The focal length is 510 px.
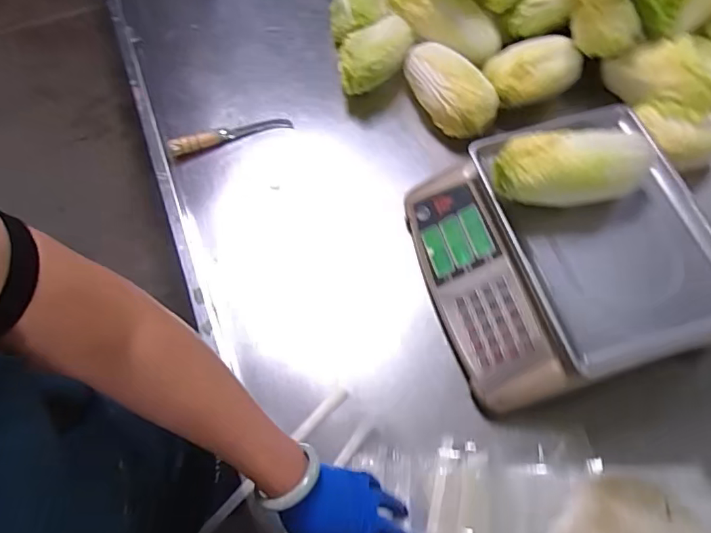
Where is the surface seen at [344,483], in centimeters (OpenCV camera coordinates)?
(-1.2, 22.5, 53.0)

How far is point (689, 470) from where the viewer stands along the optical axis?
22.38 inches

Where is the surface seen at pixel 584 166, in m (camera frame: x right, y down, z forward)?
(0.248, -0.109, 0.553)

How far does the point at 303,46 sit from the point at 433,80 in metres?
0.29

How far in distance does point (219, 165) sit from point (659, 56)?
661mm

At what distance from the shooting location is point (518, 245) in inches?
24.55

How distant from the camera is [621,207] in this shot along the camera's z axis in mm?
602

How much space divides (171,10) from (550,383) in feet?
3.42

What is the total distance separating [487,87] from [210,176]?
1.423ft

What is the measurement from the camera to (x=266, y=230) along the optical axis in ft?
2.48

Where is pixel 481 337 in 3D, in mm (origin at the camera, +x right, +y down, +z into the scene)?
(153, 87, 621)

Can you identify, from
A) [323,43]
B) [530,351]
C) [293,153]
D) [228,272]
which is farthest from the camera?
[323,43]

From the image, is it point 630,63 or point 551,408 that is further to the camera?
point 630,63

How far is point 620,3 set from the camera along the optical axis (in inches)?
27.75

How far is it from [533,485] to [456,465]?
8.3 centimetres

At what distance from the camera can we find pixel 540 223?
615mm

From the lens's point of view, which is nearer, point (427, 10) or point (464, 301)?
point (464, 301)

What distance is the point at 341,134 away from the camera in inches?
32.05

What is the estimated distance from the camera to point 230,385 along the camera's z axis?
1.484 feet

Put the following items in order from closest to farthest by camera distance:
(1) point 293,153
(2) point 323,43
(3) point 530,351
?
(3) point 530,351 < (1) point 293,153 < (2) point 323,43

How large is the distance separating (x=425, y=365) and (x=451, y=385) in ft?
0.13

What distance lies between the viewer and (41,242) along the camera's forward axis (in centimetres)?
35.0
